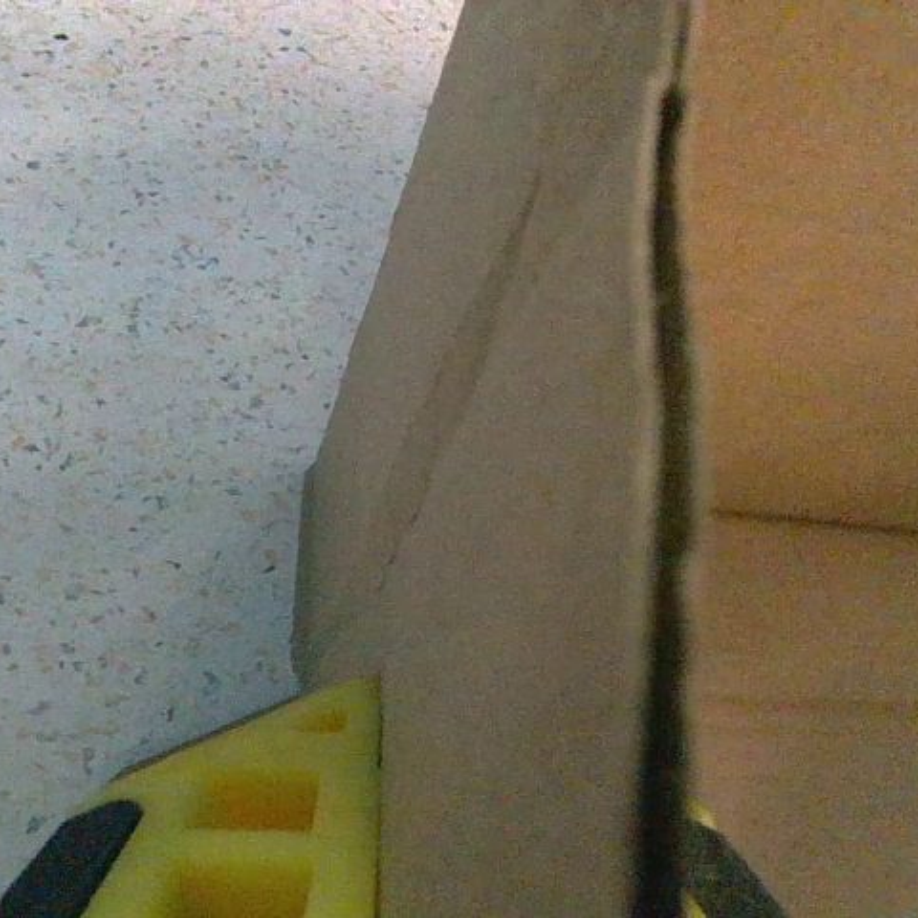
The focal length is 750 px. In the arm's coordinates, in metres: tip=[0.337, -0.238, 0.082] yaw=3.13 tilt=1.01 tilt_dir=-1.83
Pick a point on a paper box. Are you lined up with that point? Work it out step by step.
Paper box: at (534, 479)
Going straight down, the gripper lands at: (390, 731)
Error right in the image: about -0.006 m (as if seen from straight overhead; perspective puts the point's pixel right of the landing spot)
Error up in the image: about 0.012 m
Image right, in the arm's axes = (cos(yaw), sin(yaw)) = (cos(3.13), sin(3.13)) = (-1.000, 0.012)
Image up, in the arm's axes = (-sin(yaw), cos(yaw)) = (-0.012, -1.000)
Move = error right * image right + error up * image up = -0.006 * (-1.000, 0.012) + 0.012 * (-0.012, -1.000) = (0.006, -0.012) m
Goal = tip + move = (0.337, -0.238) + (0.006, -0.012) = (0.343, -0.250) m
Length of the move = sqrt(0.006^2 + (-0.012)^2) = 0.013 m
Lined up (within 0.02 m)? 0.013 < 0.02, so yes
